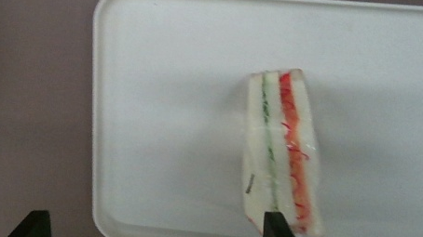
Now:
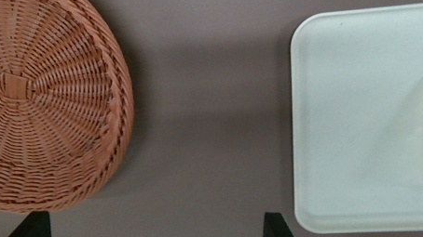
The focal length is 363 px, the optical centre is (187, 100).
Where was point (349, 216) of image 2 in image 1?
[156, 229]
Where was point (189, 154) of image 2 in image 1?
out of view
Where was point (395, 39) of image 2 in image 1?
[212, 31]
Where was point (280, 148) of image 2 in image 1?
[84, 137]
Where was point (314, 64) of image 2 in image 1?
[123, 45]
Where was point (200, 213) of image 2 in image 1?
out of view
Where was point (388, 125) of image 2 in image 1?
[202, 129]
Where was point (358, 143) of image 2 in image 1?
[168, 146]
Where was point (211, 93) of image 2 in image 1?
[11, 60]
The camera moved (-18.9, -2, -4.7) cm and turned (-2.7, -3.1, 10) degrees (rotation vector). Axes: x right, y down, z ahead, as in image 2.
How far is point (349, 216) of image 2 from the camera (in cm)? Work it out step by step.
Match in image 1: (156, 229)
Lens distortion: small
Without the rotation = (156, 229) rotated by (2.7, 3.1, -10) degrees = (197, 212)
Shift in x = 197 - 349 = -152 px
Pixels from centre = 197 - 187 = 10 px
Depth = (focal length * move right - pixels from centre * move ahead) / shift = (363 * (-18.9) - 10 * (-4.7)) / (-152) = (-6860.7 - (-47)) / (-152) = -6813.7 / (-152) = 44.8 cm
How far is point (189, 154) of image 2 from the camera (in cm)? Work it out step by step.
Match in image 1: out of view, so can't triangulate
Estimated depth: about 44.0 cm
